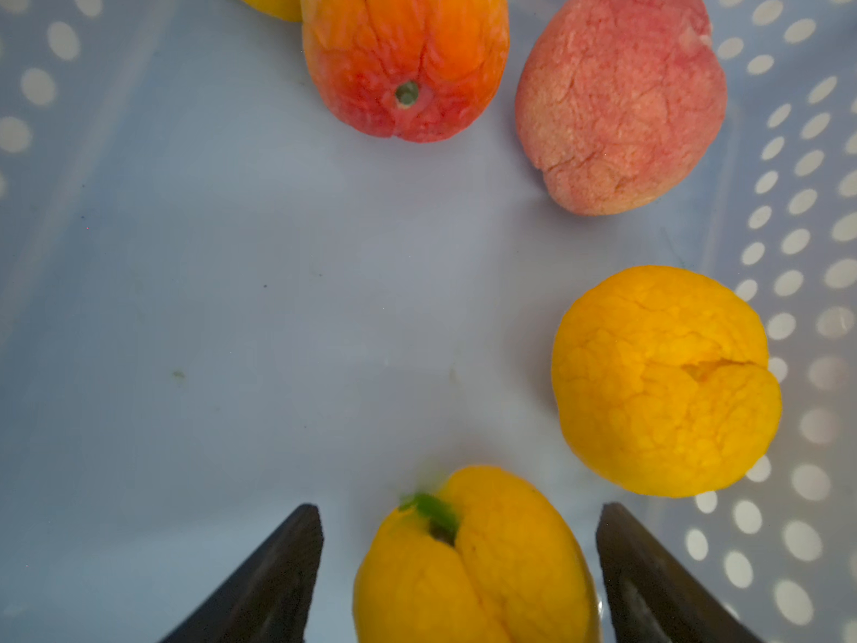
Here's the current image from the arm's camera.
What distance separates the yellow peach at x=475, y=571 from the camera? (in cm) 7.9 centimeters
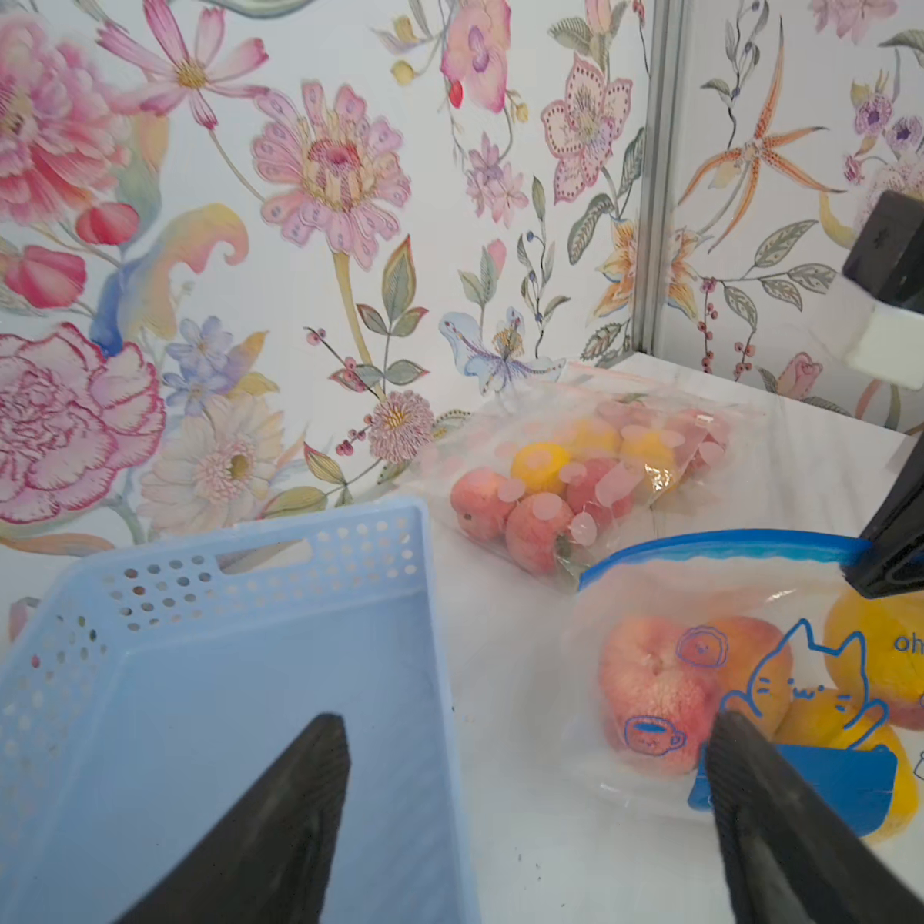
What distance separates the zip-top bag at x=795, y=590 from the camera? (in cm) 20.9 centimeters
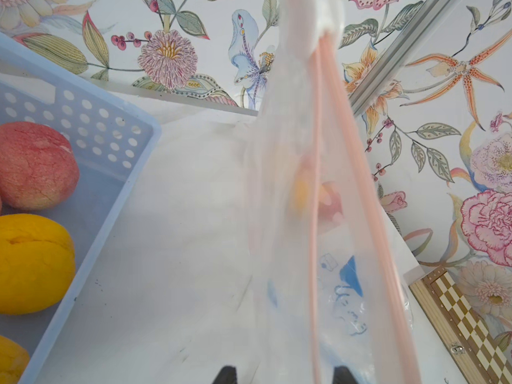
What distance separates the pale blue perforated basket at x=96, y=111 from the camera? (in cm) 26.5 centimeters
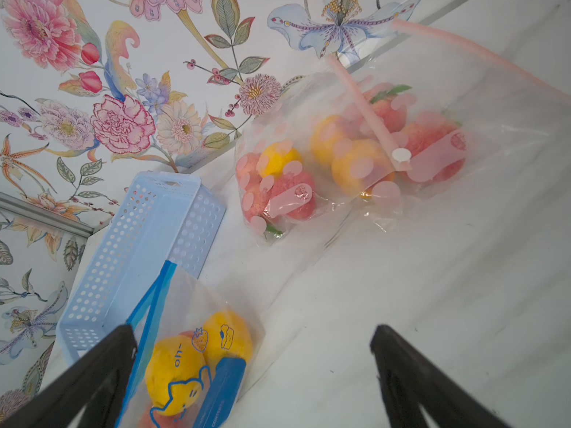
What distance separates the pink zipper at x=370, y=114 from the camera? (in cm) 28.3 centimeters
